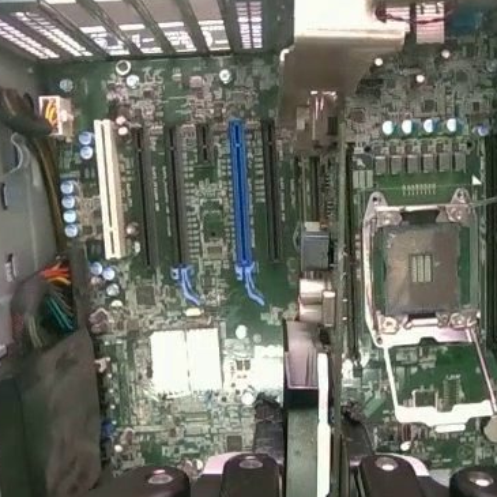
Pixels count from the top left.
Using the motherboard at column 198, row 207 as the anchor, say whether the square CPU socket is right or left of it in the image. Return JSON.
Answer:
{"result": "right"}
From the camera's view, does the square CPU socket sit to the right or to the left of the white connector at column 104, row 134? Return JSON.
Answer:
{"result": "right"}
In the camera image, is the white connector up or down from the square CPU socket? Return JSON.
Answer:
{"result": "up"}
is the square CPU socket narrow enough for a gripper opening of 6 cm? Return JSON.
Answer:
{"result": true}
